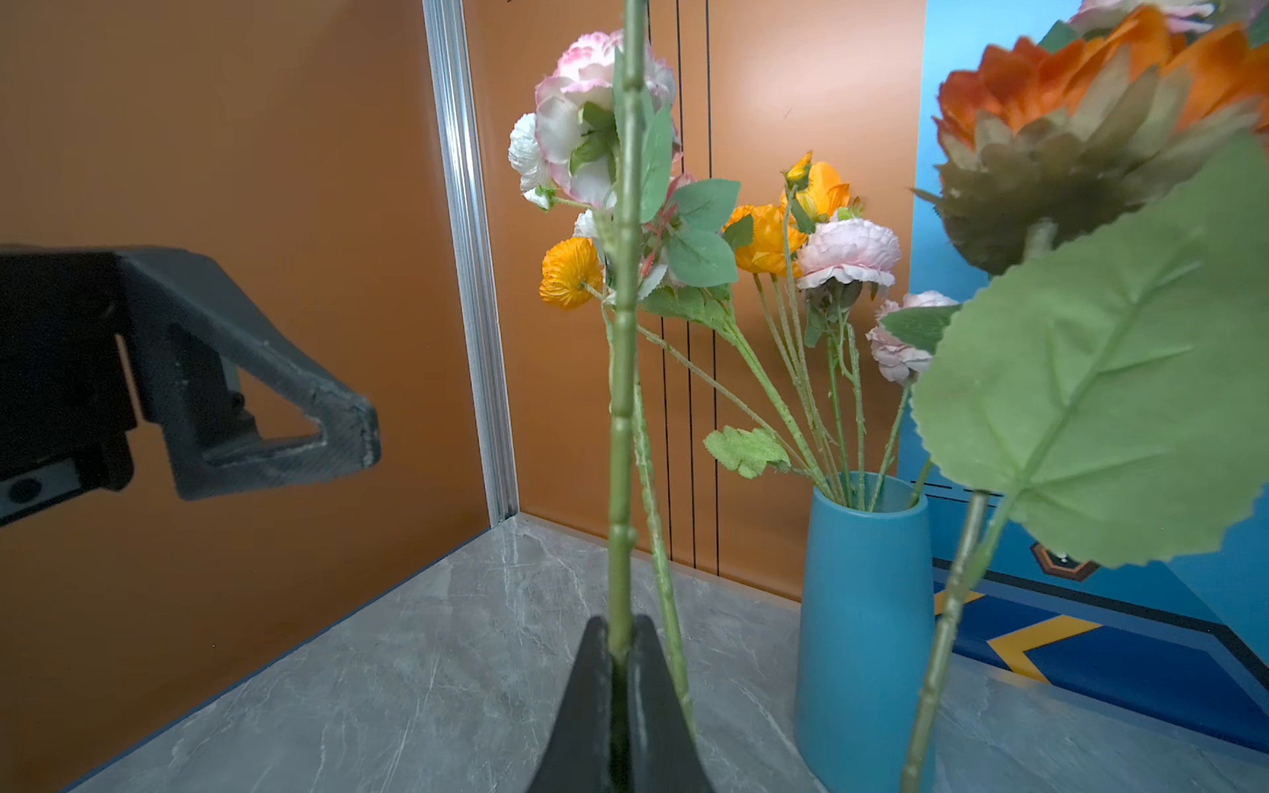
- Pulled directly away from the camera, would the long green flower stem near x=958, y=582 lead the way ahead of the yellow-orange flower near x=570, y=265?
- No.
- If a divider were set up midway between the long green flower stem near x=958, y=582 and the yellow-orange flower near x=570, y=265, which compartment would the yellow-orange flower near x=570, y=265 end up in, from the camera's view: right or left?
- Left.
- Compared with the yellow-orange flower near x=570, y=265, does the blue vase near x=866, y=640 have more room between it and the photo's bottom edge?
- No.
- Would shifting the long green flower stem near x=958, y=582 to the right, in the camera's view, reduce its clearance from the big leaf near x=702, y=260?
- No.
- Would the blue vase near x=866, y=640 appear on the left or right if this photo were shown unmirrored?
- Right.
